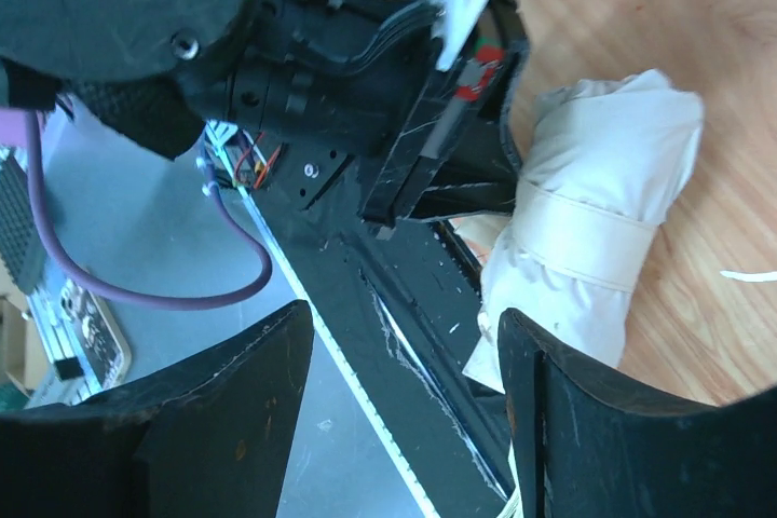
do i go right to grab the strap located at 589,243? Yes
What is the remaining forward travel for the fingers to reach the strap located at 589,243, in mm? 42
